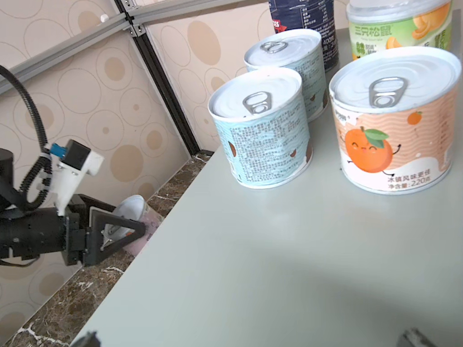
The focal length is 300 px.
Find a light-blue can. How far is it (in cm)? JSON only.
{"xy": [258, 105], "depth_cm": 22.2}
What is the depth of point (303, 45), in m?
0.277
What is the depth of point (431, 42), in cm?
22.1
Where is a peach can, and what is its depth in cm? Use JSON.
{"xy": [391, 90], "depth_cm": 18.1}
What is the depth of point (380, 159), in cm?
18.9
